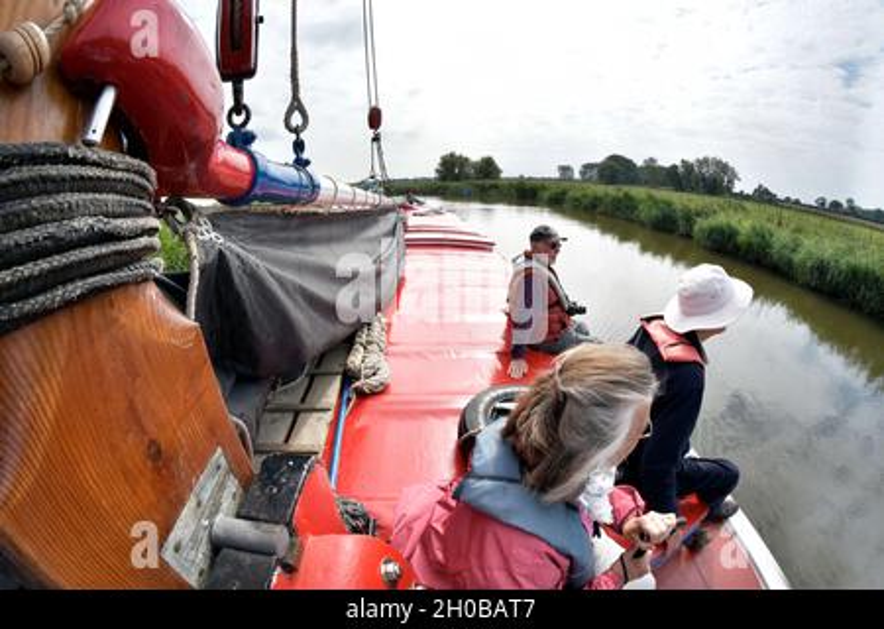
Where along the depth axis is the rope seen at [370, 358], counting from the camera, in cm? 301.1cm
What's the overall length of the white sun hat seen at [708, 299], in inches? 12.8in
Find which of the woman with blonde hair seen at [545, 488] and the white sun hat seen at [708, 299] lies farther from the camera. The white sun hat
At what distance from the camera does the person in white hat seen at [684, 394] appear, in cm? 186.3cm
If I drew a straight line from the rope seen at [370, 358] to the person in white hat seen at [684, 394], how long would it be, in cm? 166.5cm
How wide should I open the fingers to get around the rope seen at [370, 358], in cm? 20.2cm
